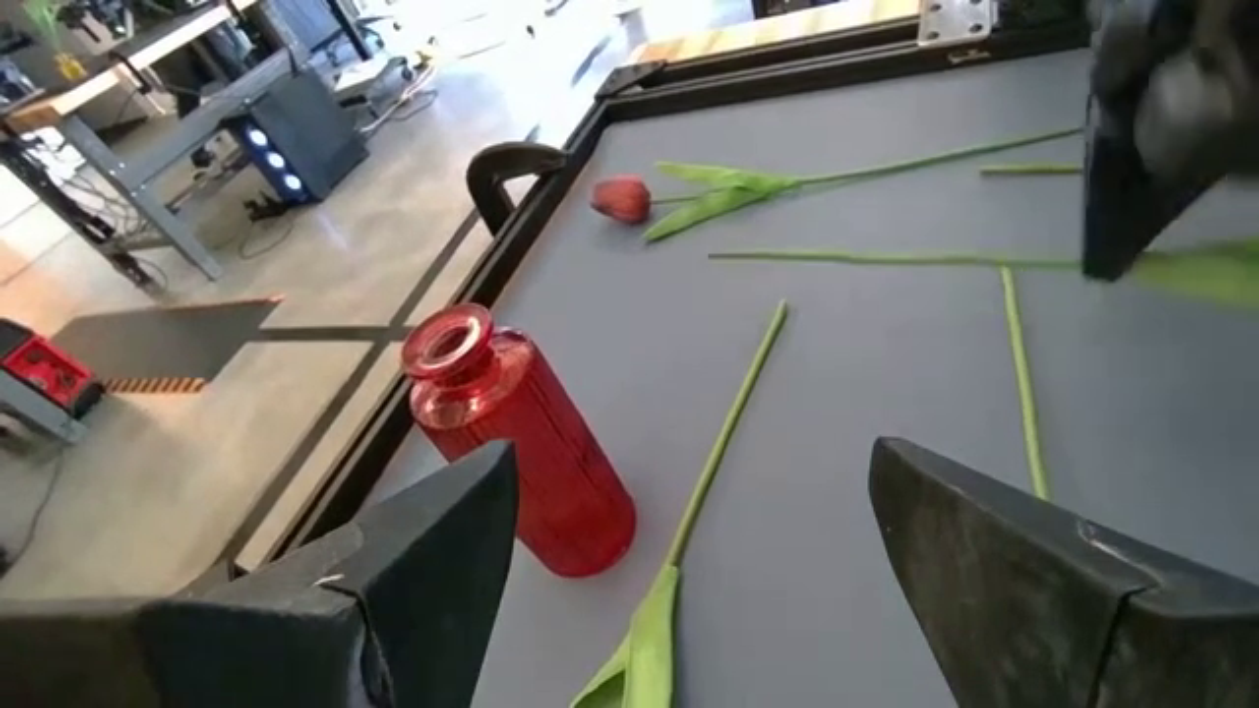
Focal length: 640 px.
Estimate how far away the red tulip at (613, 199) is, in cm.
48.3
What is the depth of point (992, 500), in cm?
8.0
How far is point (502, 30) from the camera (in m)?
4.022
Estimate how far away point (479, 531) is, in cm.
8.6
